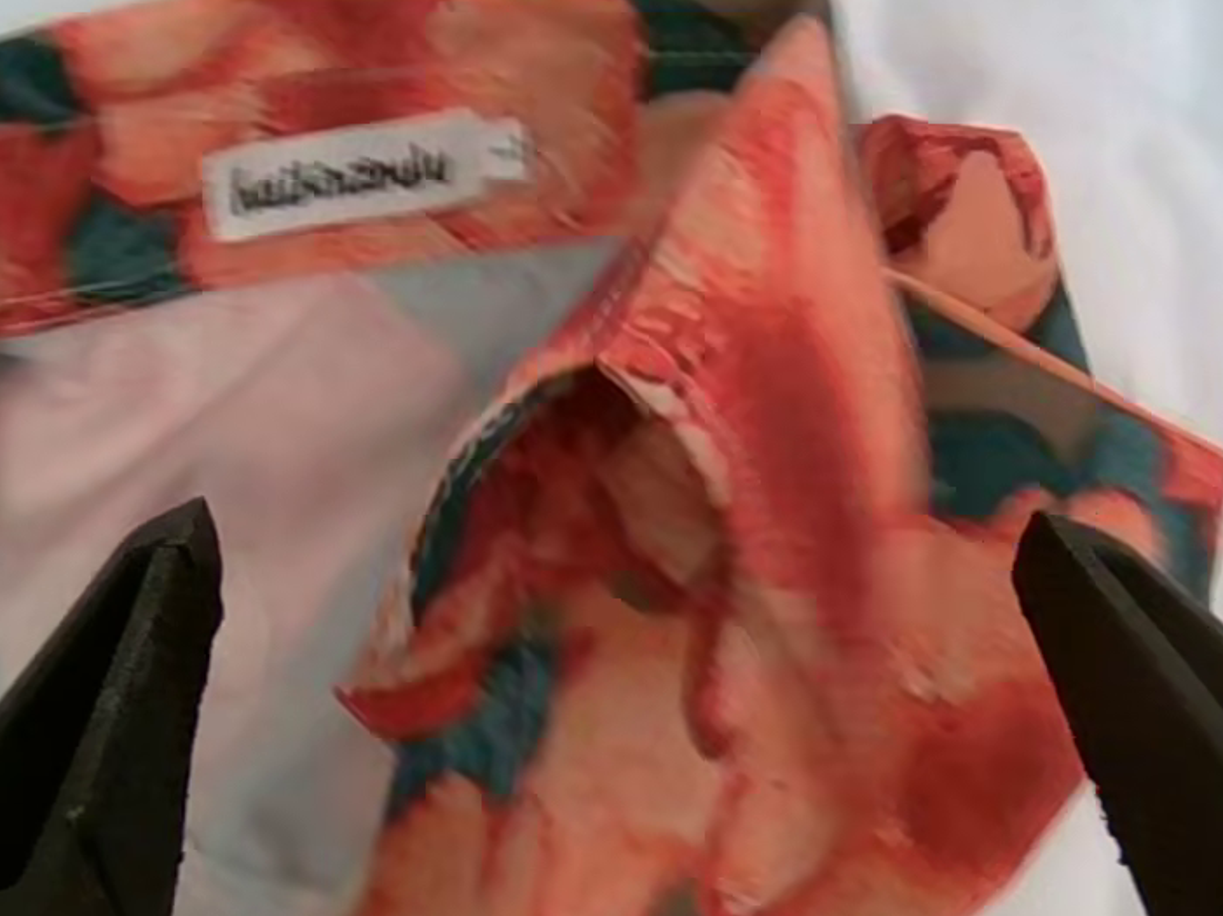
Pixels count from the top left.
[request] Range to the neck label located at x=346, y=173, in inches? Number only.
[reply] 8
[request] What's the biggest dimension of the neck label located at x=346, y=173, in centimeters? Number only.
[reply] 6
